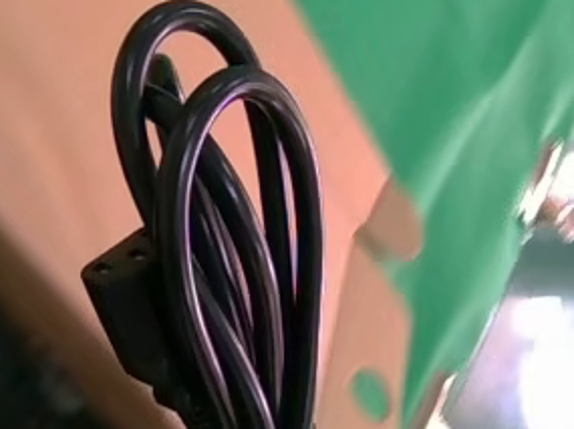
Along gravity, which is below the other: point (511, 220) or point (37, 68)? point (511, 220)
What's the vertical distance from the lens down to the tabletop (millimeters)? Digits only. 258
